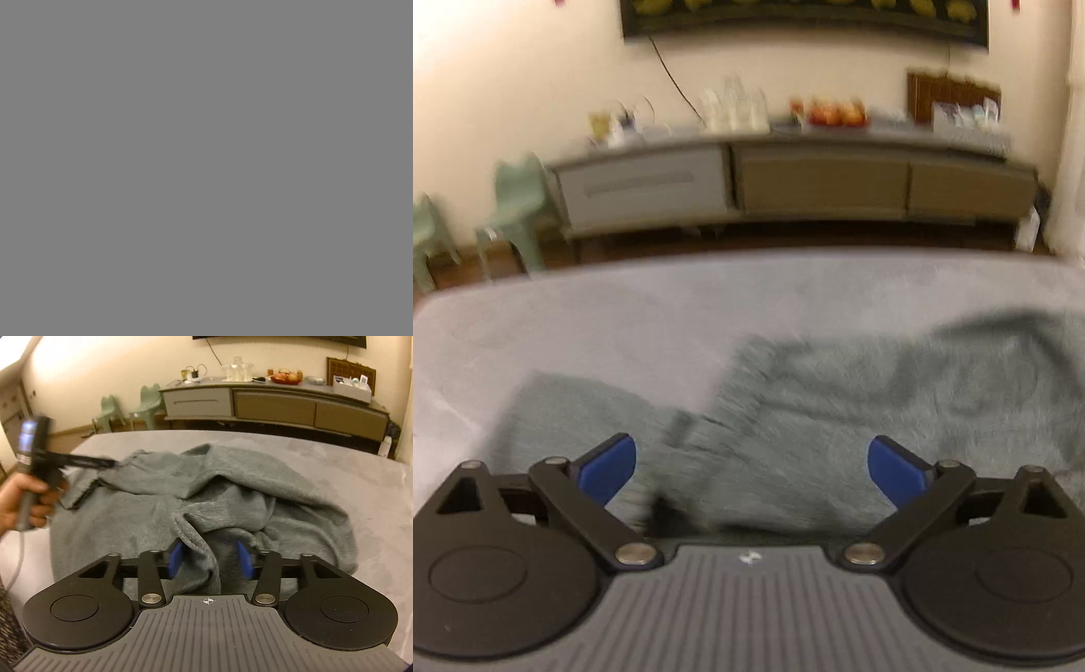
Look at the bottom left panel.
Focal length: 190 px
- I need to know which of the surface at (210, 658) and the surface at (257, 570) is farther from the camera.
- The surface at (257, 570).
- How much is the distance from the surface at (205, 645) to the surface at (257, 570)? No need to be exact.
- About 5cm.
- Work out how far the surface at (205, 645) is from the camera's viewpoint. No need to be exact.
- About 5cm.
